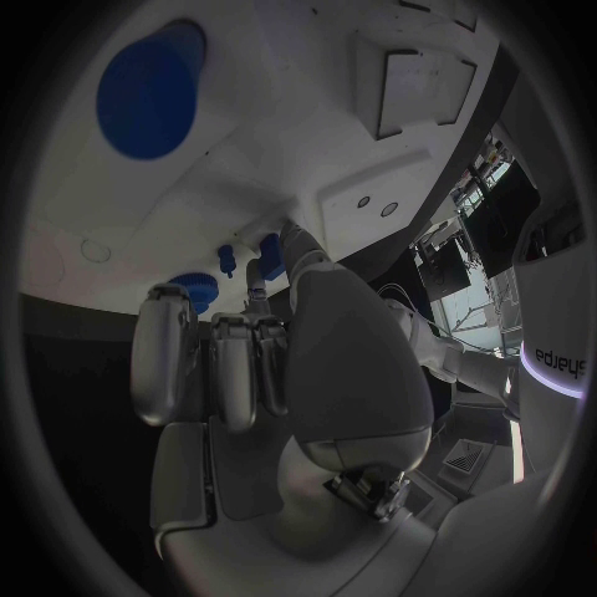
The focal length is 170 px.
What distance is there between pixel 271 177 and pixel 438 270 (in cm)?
173.3

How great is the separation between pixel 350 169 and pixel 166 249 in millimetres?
144

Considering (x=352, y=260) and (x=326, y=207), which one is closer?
(x=326, y=207)

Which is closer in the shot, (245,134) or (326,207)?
(245,134)

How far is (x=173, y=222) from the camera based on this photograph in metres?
0.09

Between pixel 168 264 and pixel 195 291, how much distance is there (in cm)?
3.6

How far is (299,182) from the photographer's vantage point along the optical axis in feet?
0.34

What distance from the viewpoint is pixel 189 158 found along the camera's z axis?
50mm

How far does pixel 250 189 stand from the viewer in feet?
0.31

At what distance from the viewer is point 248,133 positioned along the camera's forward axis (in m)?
0.06

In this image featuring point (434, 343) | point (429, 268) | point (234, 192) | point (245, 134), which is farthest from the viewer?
point (429, 268)

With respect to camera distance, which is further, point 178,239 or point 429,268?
point 429,268

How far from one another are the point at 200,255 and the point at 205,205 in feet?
0.16

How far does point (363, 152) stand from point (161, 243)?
0.15 m

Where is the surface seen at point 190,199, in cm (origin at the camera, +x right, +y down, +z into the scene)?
(-6.1, -4.6, 7.9)

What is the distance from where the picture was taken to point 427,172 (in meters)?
0.12

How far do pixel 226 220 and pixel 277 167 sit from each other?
0.05 metres

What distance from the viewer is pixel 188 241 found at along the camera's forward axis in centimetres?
10.6

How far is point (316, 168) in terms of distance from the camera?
0.10 meters

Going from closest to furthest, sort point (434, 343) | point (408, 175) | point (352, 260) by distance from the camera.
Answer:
point (408, 175), point (352, 260), point (434, 343)

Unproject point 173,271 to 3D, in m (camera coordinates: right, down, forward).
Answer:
(-0.108, -0.019, 0.124)

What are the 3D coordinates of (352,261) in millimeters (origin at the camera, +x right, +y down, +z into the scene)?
(112, -57, 312)

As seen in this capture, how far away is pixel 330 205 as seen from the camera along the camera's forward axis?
4.98 inches
